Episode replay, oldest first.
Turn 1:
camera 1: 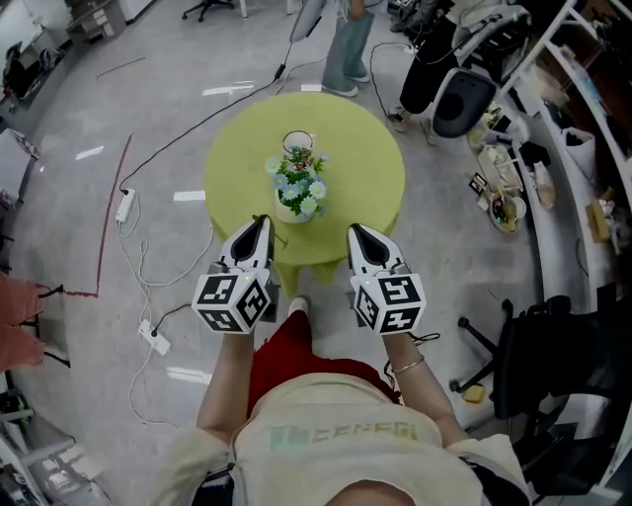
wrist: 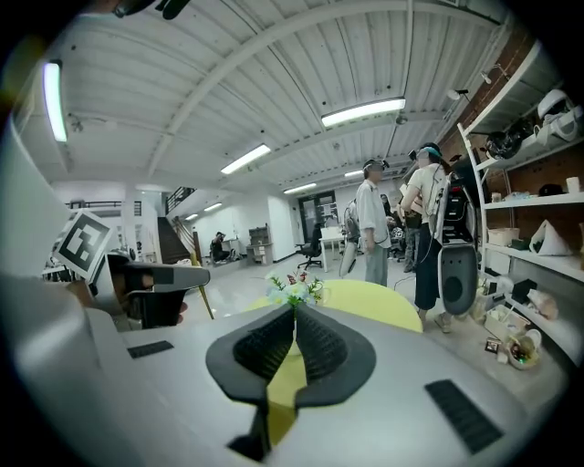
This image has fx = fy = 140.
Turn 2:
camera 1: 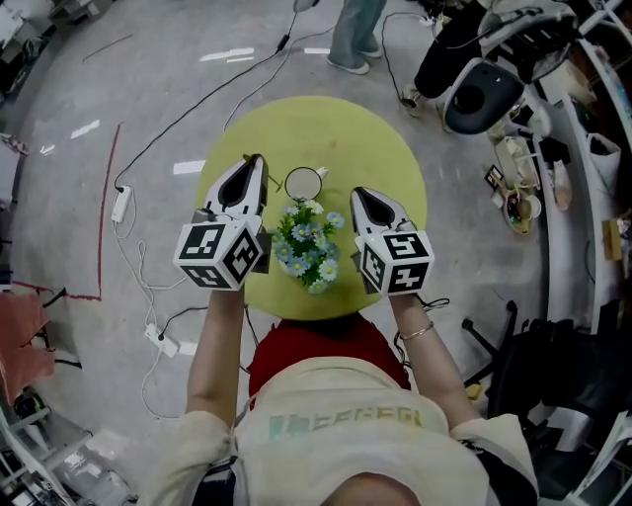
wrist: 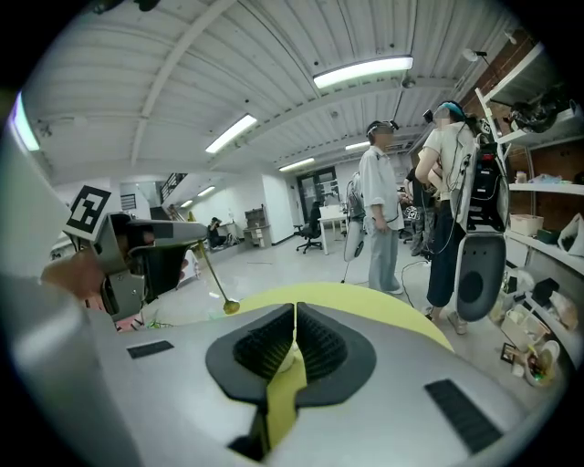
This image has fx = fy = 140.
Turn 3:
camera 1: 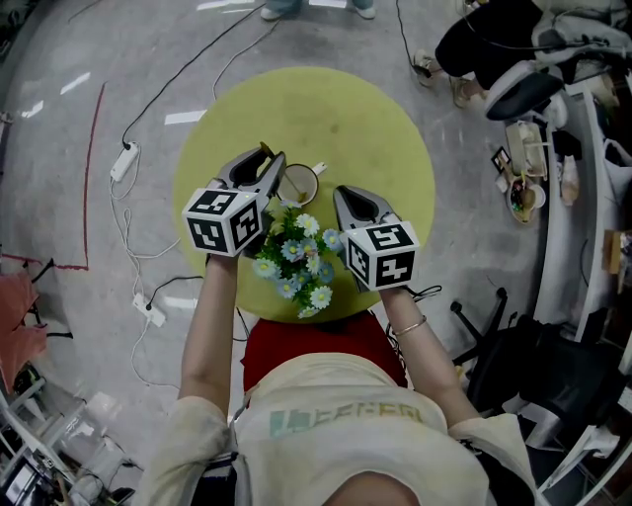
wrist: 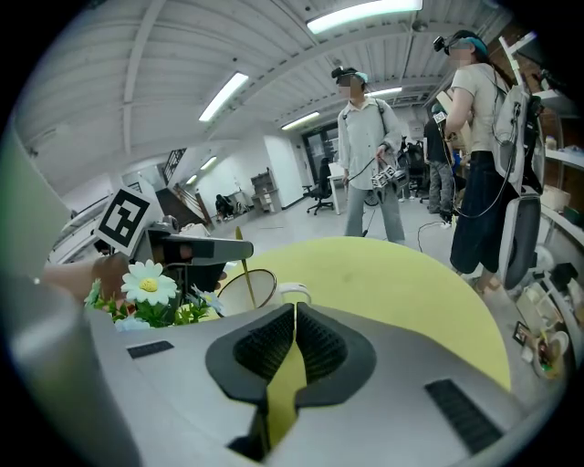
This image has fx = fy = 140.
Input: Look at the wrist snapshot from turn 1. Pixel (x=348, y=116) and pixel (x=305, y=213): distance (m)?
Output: 4.40
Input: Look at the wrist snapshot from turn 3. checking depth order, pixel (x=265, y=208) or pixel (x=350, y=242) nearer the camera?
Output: pixel (x=350, y=242)
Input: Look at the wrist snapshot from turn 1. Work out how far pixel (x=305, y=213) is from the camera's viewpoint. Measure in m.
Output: 5.93
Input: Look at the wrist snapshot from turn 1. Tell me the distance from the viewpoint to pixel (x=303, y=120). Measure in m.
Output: 2.21
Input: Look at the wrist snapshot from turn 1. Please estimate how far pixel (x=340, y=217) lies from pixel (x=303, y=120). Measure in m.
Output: 4.01
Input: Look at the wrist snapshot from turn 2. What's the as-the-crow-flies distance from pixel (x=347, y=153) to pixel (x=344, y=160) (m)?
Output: 0.43
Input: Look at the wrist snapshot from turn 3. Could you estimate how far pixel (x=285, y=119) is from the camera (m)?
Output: 3.97
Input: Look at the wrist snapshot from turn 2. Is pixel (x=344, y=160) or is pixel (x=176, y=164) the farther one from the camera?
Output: pixel (x=344, y=160)
